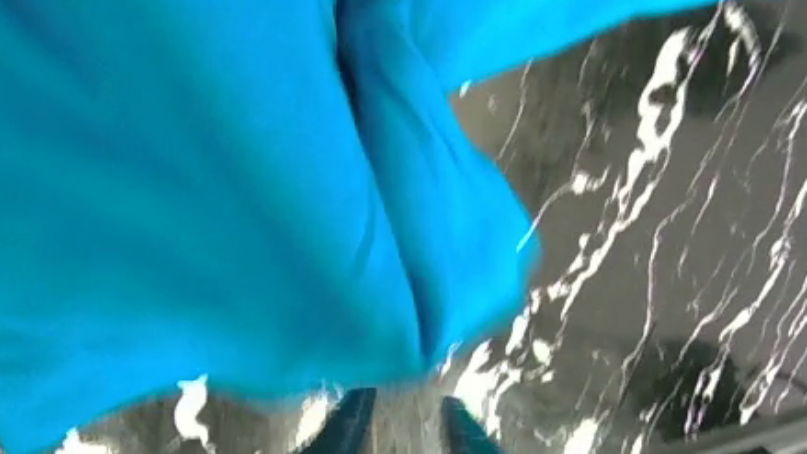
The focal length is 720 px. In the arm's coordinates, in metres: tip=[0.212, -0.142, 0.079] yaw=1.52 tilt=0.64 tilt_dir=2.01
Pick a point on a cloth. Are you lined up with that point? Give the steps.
Cloth: at (175, 151)
Where the gripper would land if lowered vertically: (346, 344)
Error right in the image ≈ -0.025 m
Error up in the image ≈ 0.045 m
Image right, in the arm's axes = (cos(yaw), sin(yaw)) = (cos(1.52), sin(1.52)) = (0.051, 0.999)
Image up, in the arm's axes = (-sin(yaw), cos(yaw)) = (-0.999, 0.051)
Move = error right · image right + error up · image up = -0.025 · (0.051, 0.999) + 0.045 · (-0.999, 0.051) = (-0.046, -0.023) m
Goal = tip + move = (0.212, -0.142) + (-0.046, -0.023) = (0.166, -0.165) m
Distance to move = √((-0.046)² + (-0.023)²) = 0.051 m
Lined up (within 0.02 m)? 0.051 ≥ 0.02, so no
